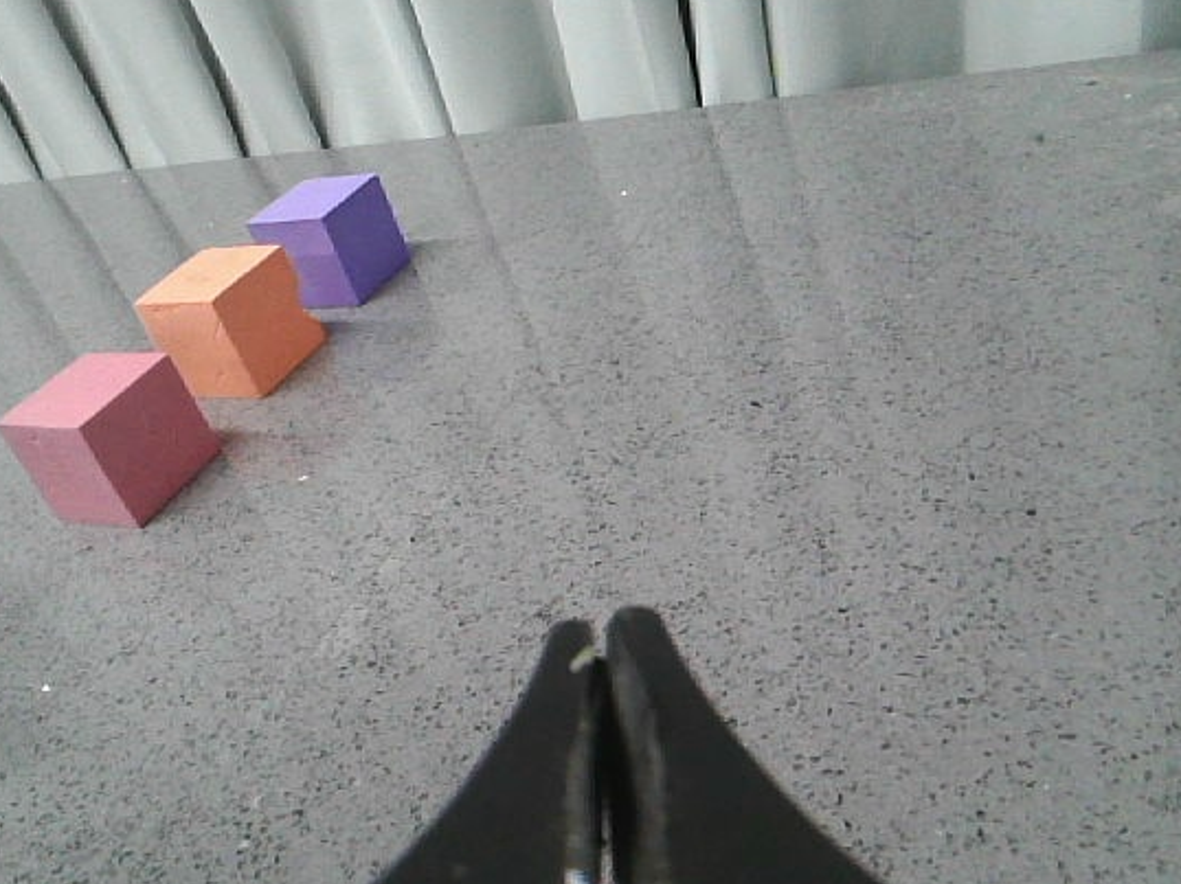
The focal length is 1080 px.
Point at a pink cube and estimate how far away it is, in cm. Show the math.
Pixel: (110, 437)
Edges: (39, 490), (188, 389)
Span in pixels = √((188 − 39)² + (490 − 389)²) = 180 px
Real span ≈ 8.2 cm
Distance from the camera = focal length × real span / span in pixels = 1080 × 8.2 / 180 = 49.2 cm
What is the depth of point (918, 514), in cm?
37.4
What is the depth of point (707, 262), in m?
0.570
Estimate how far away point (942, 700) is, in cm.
30.9
